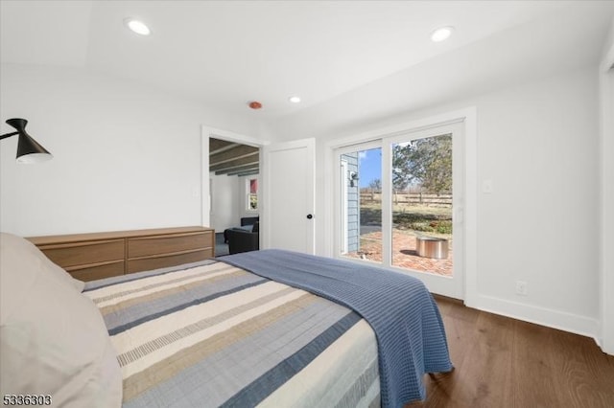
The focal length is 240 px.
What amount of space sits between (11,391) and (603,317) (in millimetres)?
2857

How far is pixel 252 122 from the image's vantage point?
357 centimetres

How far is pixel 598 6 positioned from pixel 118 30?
307 centimetres

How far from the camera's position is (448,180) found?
8.48ft

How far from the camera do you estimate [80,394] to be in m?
0.48

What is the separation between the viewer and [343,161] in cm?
352

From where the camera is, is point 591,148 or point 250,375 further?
point 591,148

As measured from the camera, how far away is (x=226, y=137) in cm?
328

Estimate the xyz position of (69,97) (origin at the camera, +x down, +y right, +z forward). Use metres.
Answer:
(-0.97, -2.15, 2.18)

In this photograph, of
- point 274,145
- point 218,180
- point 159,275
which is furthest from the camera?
point 218,180

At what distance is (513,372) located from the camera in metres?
1.47

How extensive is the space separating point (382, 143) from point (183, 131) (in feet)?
7.97

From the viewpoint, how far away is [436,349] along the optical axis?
1264 mm

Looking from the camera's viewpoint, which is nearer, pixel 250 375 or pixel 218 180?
pixel 250 375

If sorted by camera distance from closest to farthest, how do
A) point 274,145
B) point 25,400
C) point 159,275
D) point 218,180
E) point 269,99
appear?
point 25,400 < point 159,275 < point 269,99 < point 274,145 < point 218,180

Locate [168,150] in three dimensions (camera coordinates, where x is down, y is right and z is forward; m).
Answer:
(-0.61, -1.59, 2.76)

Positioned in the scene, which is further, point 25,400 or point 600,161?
point 600,161

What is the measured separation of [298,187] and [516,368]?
8.53 feet

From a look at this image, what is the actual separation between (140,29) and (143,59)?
45 cm

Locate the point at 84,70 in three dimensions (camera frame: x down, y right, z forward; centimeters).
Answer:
(-124, -206, 224)

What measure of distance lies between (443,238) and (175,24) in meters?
3.08

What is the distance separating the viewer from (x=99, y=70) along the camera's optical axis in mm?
2252

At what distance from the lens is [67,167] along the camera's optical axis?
7.09 ft
